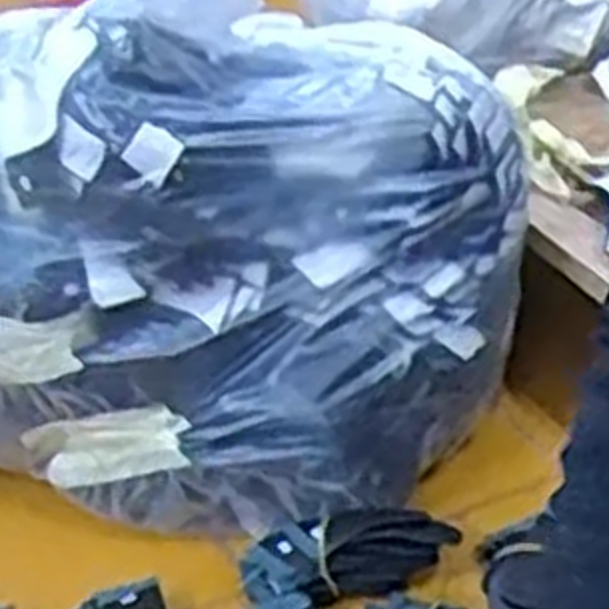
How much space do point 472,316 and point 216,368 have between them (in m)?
0.142

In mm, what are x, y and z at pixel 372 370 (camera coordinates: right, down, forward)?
(36, 35, 749)

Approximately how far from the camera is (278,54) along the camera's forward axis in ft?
2.641

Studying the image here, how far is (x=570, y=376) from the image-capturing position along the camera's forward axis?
3.184 ft

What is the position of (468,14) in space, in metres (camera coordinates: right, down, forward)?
(0.106, -0.187, 0.933)

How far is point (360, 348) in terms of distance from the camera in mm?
748

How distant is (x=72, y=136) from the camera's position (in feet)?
2.314

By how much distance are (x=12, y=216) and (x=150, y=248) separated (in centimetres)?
8.2

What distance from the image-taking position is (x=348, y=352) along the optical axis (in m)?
0.745

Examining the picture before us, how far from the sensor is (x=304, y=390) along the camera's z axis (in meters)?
0.737

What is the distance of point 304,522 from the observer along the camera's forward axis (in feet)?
2.464

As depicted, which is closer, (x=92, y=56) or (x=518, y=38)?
(x=92, y=56)

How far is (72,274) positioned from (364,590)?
222mm

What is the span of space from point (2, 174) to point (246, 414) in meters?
0.176

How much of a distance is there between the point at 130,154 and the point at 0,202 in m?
0.098

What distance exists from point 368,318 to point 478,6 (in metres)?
0.290

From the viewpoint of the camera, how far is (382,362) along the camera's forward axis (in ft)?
2.464

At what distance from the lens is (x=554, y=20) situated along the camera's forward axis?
0.986 metres

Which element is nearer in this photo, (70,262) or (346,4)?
(70,262)

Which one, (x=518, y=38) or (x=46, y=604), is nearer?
(x=46, y=604)

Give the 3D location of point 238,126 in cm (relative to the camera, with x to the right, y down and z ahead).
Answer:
(-3.3, -8.9, 71.8)
